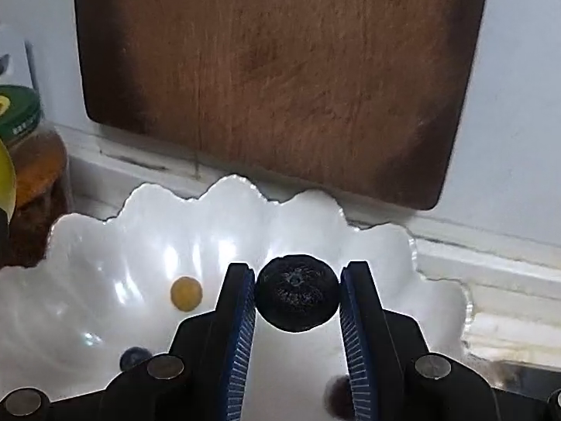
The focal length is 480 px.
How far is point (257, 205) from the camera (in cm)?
33.9
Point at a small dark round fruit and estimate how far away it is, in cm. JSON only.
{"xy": [296, 287], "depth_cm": 12.0}
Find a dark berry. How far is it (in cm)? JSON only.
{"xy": [339, 402], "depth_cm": 24.8}
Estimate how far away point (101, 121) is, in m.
0.349
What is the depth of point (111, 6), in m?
0.297
